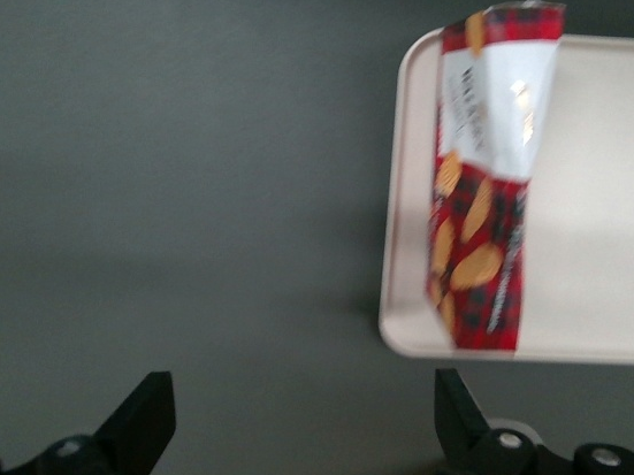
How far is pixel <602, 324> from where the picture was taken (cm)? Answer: ~37.7 centimeters
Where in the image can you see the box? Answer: <487, 179>
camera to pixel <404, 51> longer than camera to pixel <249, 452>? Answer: No
